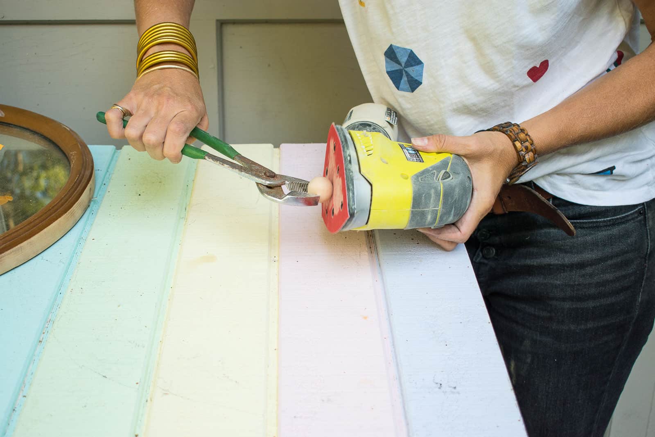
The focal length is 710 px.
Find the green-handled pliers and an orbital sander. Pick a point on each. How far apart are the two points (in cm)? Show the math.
Green-handled pliers: pixel (247, 169), depth: about 74.4 cm
Orbital sander: pixel (389, 177), depth: about 66.3 cm
Gap in the image plane: about 14.2 cm
Depth gap = 74.4 - 66.3 = 8.1 cm
Distance = sqrt(gap in the image plane^2 + depth gap^2) = sqrt(14.2^2 + 8.1^2) = 16.3 cm
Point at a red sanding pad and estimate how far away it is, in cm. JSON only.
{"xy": [338, 181], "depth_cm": 68.9}
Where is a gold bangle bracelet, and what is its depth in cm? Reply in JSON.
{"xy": [165, 66], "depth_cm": 79.1}
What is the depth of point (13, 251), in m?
0.703
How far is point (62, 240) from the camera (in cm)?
75.4
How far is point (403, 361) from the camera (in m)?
0.662
